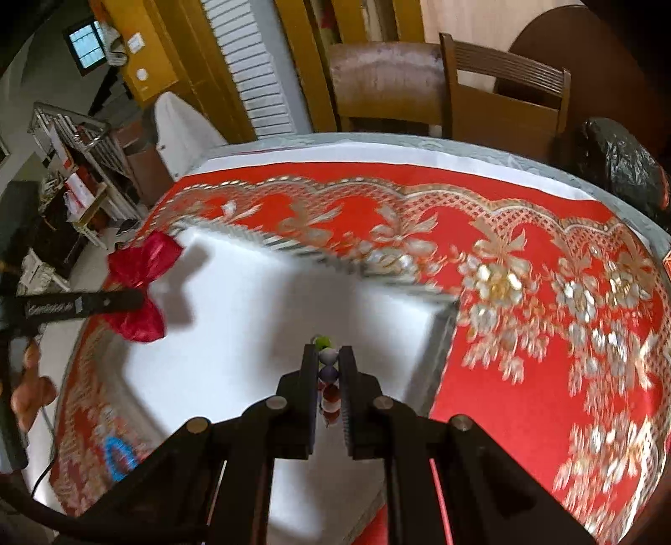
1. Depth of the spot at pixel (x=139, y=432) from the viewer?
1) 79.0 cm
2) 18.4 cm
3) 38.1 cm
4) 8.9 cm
2
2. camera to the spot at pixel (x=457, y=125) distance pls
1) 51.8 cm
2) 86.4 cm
1
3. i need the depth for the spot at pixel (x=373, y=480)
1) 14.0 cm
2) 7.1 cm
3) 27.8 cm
1
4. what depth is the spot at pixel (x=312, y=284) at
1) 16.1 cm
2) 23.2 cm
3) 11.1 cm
2
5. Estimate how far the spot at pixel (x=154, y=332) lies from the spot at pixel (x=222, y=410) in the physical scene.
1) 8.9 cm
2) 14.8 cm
1
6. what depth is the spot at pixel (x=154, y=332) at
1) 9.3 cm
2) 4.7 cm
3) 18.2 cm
3
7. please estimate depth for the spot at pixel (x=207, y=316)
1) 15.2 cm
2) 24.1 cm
2
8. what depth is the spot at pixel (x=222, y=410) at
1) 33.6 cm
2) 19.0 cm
2
